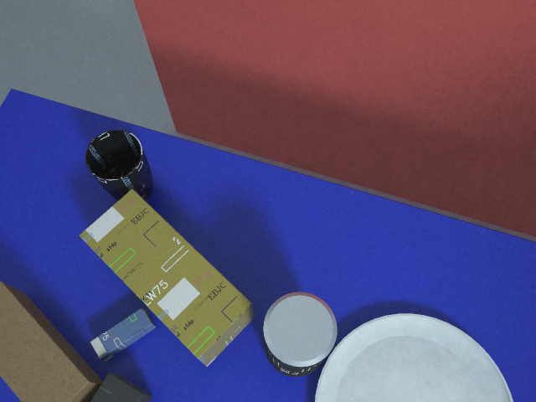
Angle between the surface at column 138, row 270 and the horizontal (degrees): 0 degrees
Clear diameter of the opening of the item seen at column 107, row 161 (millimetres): 59 millimetres
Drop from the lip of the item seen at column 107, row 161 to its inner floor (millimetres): 83 millimetres
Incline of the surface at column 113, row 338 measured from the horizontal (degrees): 0 degrees
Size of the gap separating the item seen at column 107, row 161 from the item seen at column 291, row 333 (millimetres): 208 millimetres
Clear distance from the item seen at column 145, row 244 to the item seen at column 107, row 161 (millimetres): 9 millimetres
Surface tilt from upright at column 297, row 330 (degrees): 90 degrees
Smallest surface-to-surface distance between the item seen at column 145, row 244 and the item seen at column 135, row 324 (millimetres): 5 millimetres
